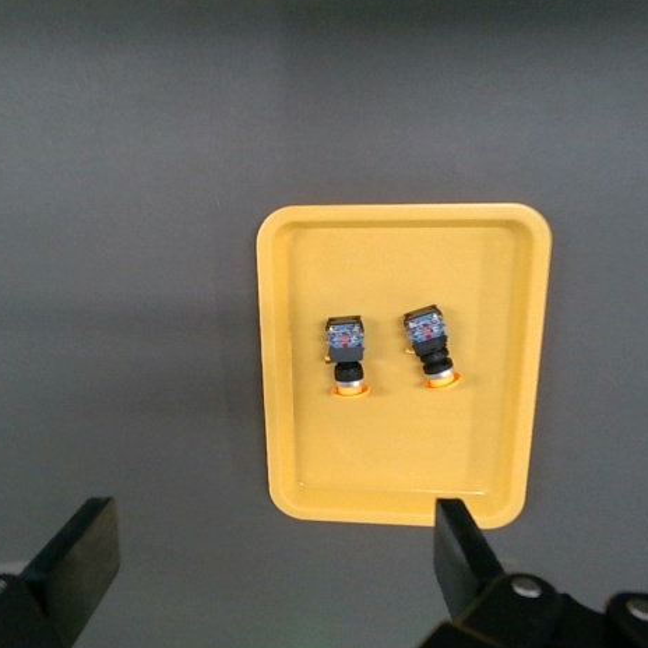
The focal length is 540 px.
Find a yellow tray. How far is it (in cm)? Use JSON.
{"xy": [409, 257], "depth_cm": 52.6}
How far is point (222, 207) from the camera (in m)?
0.538
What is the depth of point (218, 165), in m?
0.527
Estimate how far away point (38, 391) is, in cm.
62.2
